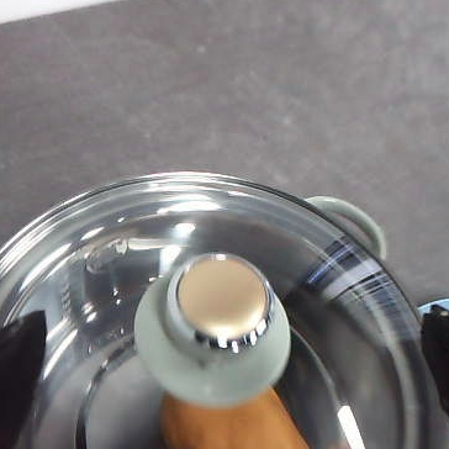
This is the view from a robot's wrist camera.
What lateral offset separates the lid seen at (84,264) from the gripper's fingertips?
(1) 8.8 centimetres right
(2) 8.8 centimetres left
(2)

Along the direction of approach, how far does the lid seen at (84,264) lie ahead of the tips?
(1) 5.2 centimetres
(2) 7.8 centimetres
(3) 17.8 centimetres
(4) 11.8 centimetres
(3)

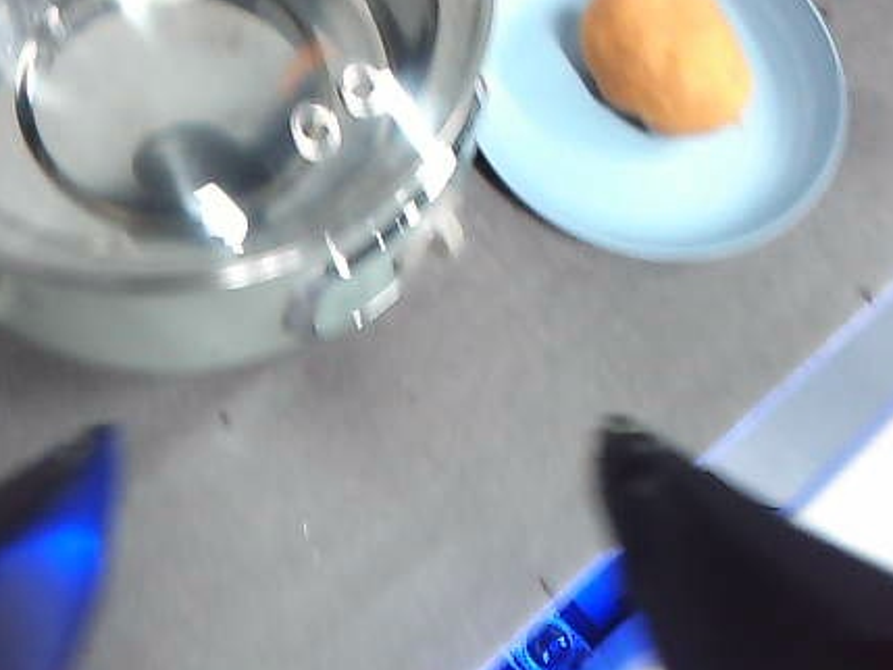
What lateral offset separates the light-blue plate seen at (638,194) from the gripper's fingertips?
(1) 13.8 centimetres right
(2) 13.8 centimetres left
(1)

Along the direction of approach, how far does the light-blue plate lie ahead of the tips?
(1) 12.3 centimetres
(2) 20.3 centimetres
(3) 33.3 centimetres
(3)

